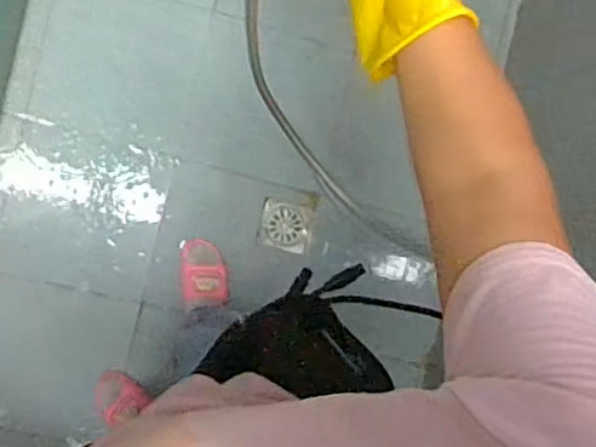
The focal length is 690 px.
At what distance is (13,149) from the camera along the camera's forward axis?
133.6cm

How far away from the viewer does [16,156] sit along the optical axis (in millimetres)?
1336

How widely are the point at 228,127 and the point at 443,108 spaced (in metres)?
1.01

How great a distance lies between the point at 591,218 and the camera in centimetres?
109.2

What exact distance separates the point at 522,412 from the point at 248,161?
1188 millimetres

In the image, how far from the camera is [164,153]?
139.8 cm

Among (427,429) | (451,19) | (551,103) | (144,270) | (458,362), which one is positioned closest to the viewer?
(427,429)

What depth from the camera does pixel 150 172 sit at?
54.81 inches

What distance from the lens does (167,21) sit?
4.516ft

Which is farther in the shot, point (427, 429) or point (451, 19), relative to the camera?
point (451, 19)

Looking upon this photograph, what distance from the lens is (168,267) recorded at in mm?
1395

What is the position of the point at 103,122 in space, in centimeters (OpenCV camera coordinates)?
(-39.2, -20.3, 137.9)

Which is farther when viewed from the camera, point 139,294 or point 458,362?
point 139,294

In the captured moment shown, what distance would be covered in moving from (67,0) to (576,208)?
101.6 cm

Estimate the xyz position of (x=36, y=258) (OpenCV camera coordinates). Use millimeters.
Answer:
(-516, 69, 1348)

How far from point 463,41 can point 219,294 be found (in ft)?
3.24

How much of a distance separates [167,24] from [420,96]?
1038 millimetres

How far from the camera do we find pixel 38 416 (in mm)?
1359

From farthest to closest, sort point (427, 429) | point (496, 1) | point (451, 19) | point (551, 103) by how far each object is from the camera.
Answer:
1. point (496, 1)
2. point (551, 103)
3. point (451, 19)
4. point (427, 429)

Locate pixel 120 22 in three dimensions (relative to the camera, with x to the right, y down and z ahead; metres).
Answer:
(-0.354, -0.401, 1.365)

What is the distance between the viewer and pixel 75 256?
136.6cm

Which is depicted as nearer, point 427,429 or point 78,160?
point 427,429

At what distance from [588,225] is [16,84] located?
107.0cm
